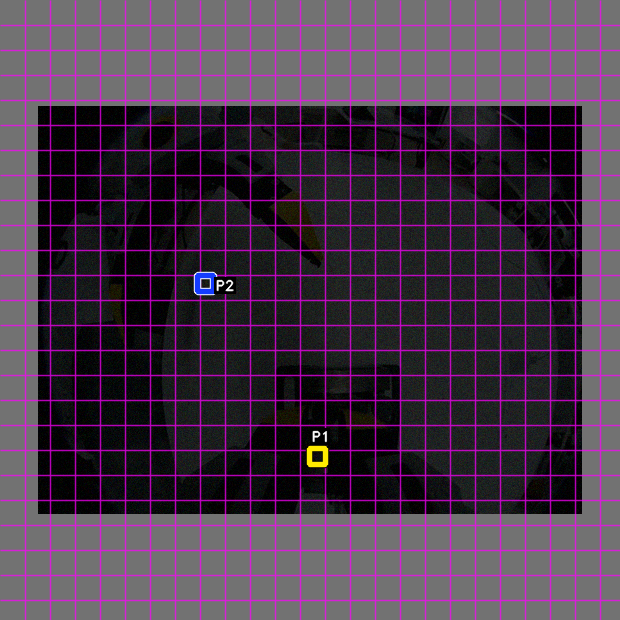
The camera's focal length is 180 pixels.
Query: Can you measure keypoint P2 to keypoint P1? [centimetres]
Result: 25.2 cm.
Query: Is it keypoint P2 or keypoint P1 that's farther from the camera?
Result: Keypoint P2.
